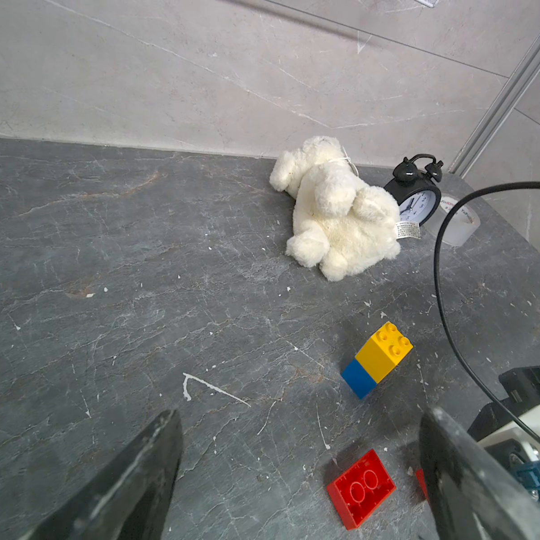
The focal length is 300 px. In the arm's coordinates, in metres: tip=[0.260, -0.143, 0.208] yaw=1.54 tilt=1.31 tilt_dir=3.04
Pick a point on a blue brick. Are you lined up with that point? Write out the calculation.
Blue brick: pixel (359, 379)
Going straight down, the gripper lands at: (226, 533)
Error right in the image ~ 0.113 m
Error up in the image ~ 0.116 m
Image right, in the arm's axes = (cos(yaw), sin(yaw)) = (cos(1.54), sin(1.54)) = (0.031, 1.000)
Image up, in the arm's axes = (-sin(yaw), cos(yaw)) = (-1.000, 0.031)
Move = error right * image right + error up * image up = 0.113 * (0.031, 1.000) + 0.116 * (-1.000, 0.031) = (-0.112, 0.117) m
New position = tip + move = (0.260, -0.143) + (-0.112, 0.117) = (0.148, -0.026) m
Distance to move = sqrt((-0.112)**2 + 0.117**2) = 0.162 m
Lined up (within 0.02 m)? 0.162 >= 0.02, so no
